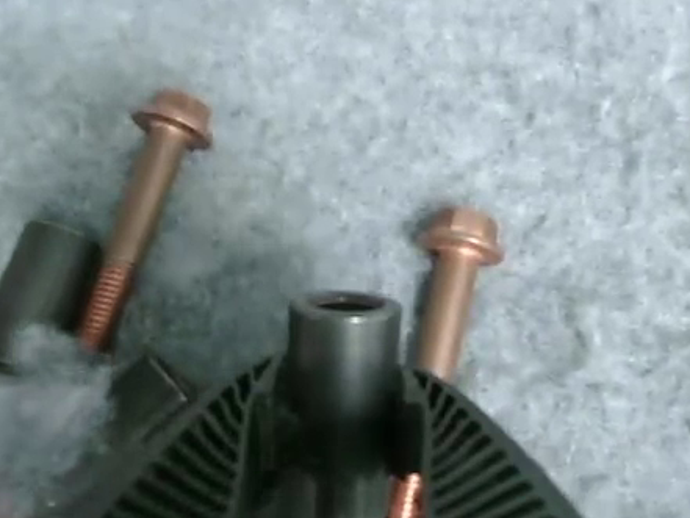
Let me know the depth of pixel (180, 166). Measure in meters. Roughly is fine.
The camera is 0.18 meters from pixel (180, 166).
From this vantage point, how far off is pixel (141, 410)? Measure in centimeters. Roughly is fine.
Looks like 15 centimeters.
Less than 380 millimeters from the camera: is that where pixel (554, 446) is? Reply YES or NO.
YES
